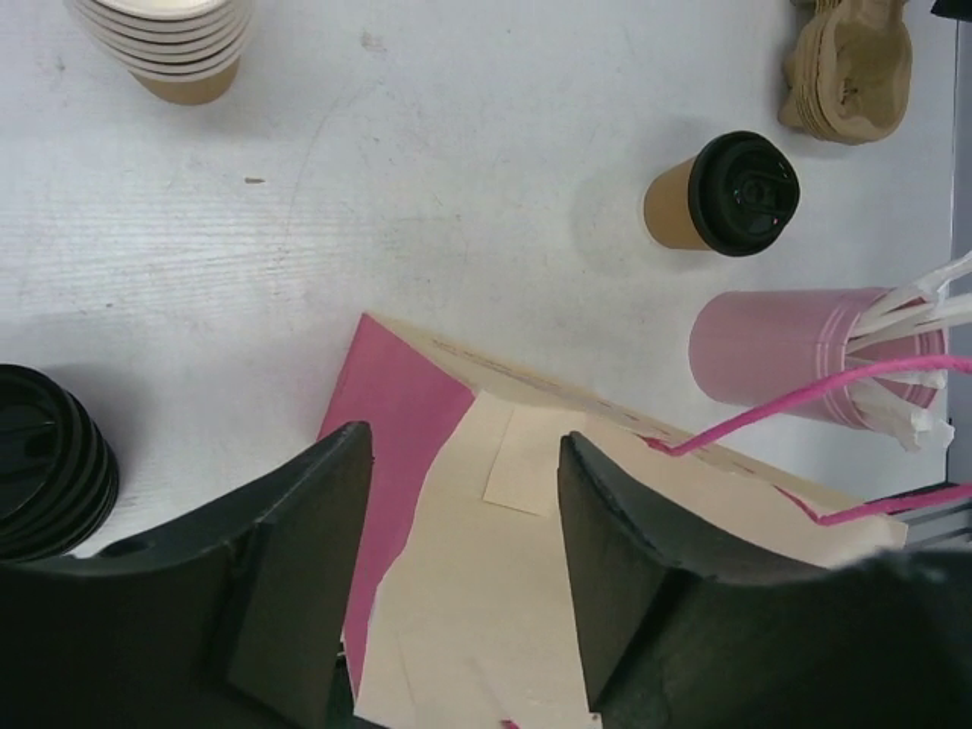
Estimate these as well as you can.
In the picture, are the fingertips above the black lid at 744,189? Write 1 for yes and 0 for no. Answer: 0.
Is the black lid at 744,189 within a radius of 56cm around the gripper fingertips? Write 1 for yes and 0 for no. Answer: 1
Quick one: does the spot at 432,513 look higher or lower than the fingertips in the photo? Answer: In the photo, the spot at 432,513 appears lower than the fingertips.
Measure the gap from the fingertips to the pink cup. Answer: Estimated at 38.6cm.
